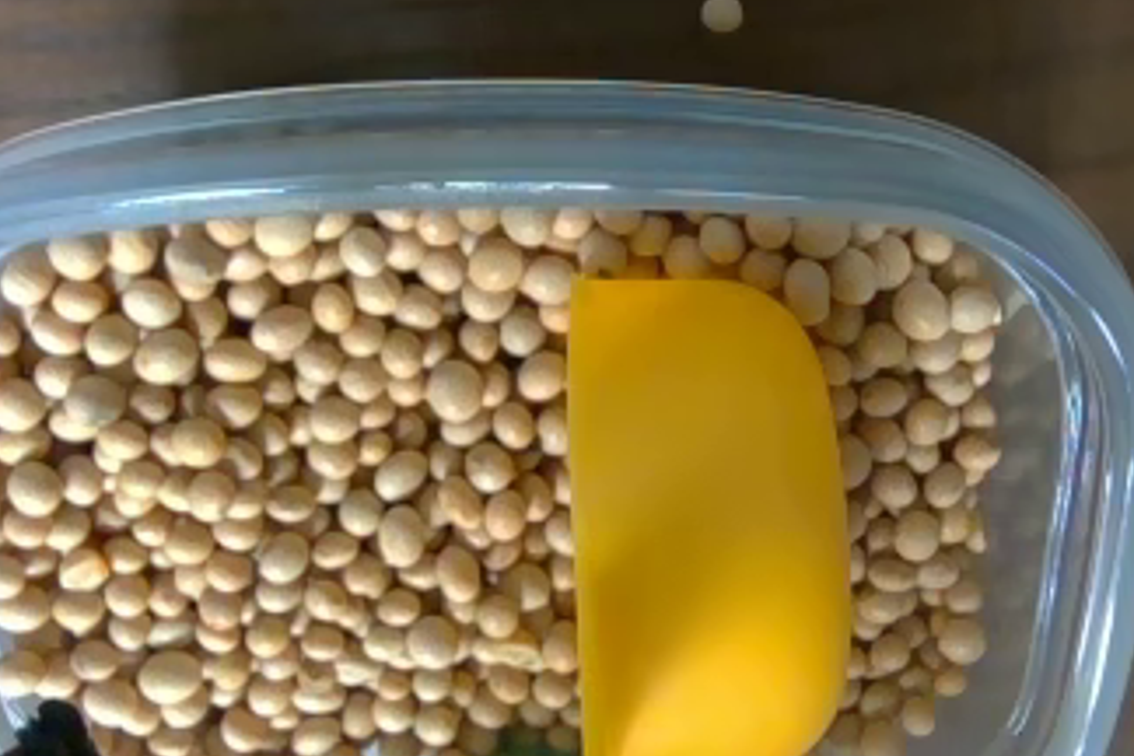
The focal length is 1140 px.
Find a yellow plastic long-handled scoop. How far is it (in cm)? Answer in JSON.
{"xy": [705, 460], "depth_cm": 13.3}
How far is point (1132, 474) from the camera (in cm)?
13.3
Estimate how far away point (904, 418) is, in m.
0.15
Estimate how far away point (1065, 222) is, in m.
0.12
